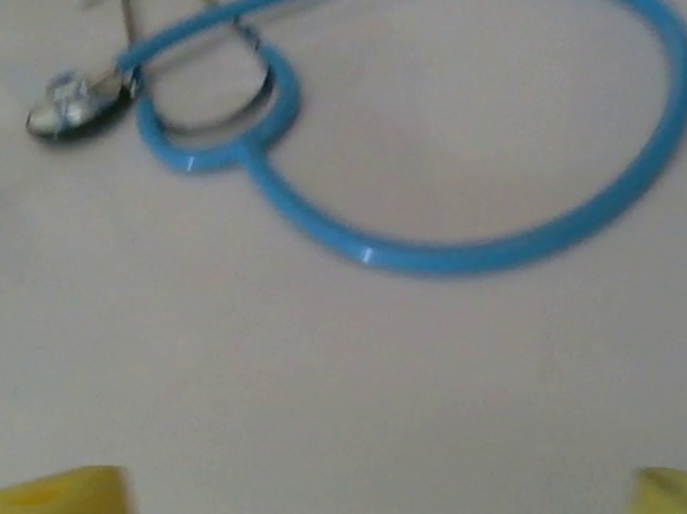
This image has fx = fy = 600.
Given 0.27 metres, is the spot at 684,351 nearer the camera than that? Yes or no?
yes

Say the depth of the spot at 75,332. Give it in metres. Reply in plain English.
The camera is 0.196 metres from the spot at 75,332.

What distance is the spot at 218,31 from the camera at? Give it in metres. Reply in plain English.
Close to 0.291 metres.

I need to know: is the spot at 609,61 over 0.13 metres from the camera? Yes or no?
yes

Measure the spot at 684,351 to the spot at 218,31, straight line. Give it in metres. Reply in plain English.
Roughly 0.242 metres.

